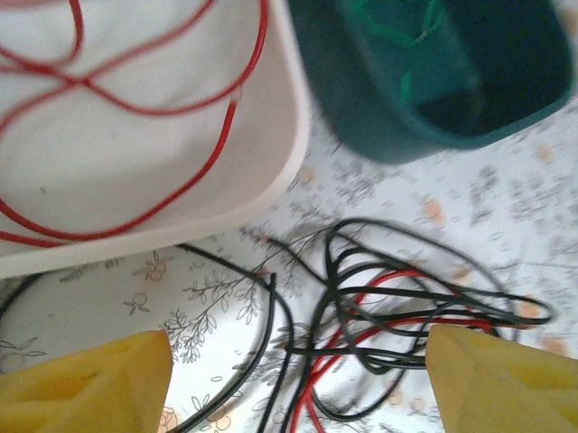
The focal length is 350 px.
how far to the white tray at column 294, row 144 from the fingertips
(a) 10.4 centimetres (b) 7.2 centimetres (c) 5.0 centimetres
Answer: b
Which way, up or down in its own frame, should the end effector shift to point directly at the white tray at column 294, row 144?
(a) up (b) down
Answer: a
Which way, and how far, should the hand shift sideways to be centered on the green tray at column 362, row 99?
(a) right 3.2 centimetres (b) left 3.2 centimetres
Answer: a
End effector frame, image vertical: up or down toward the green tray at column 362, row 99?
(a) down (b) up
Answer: b
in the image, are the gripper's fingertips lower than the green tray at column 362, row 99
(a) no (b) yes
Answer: b
